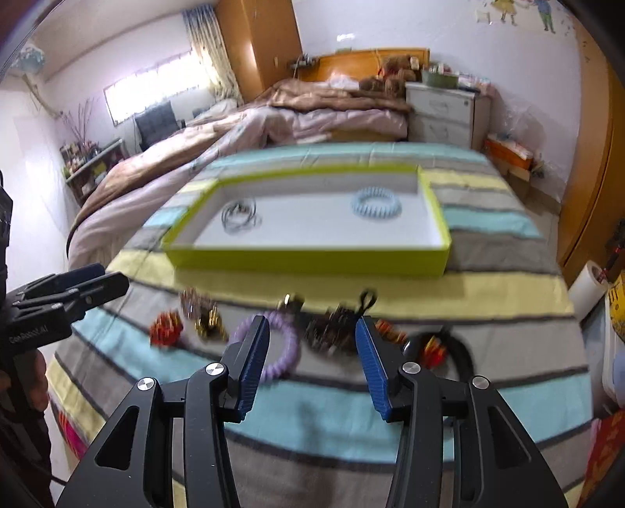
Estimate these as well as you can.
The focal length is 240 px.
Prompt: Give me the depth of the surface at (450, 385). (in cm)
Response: 6.8

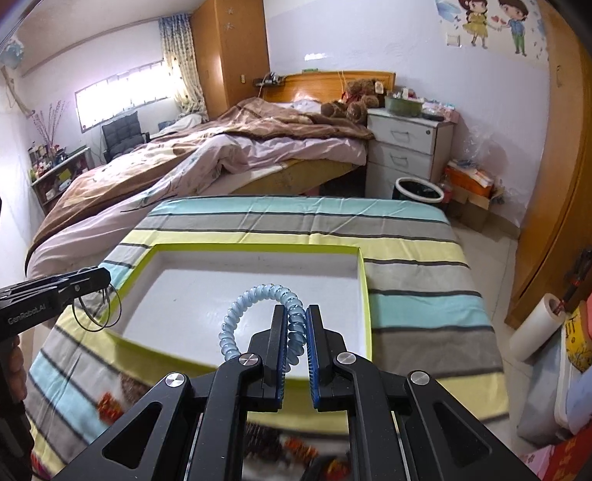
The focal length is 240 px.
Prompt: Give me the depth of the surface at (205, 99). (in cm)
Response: 233.1

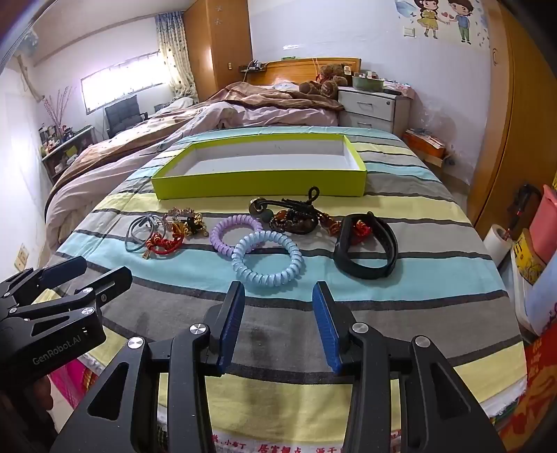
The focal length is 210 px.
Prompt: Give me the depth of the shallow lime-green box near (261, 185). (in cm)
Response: 24.2

